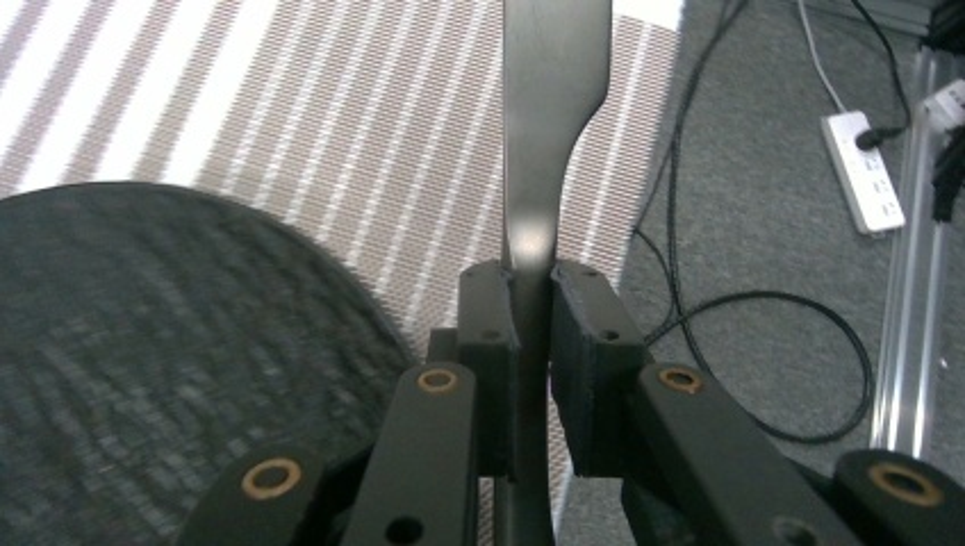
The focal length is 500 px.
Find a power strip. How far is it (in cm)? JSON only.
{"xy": [861, 171], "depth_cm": 91.0}
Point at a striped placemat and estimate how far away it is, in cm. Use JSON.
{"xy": [376, 126], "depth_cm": 18.0}
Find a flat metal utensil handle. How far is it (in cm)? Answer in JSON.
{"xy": [547, 171], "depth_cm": 10.4}
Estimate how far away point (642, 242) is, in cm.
86.6
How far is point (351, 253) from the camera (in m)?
0.171
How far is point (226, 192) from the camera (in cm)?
17.4
